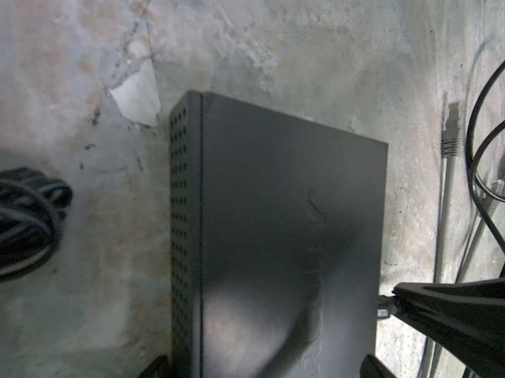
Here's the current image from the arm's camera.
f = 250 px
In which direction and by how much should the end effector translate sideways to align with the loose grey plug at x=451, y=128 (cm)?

16.1 cm to the right.

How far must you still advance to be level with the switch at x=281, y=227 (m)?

About 0.018 m.

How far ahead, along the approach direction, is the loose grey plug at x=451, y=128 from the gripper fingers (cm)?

About 15.9 cm.

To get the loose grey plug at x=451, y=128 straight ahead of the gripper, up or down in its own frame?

Up.

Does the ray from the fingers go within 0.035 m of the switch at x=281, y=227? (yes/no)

No.

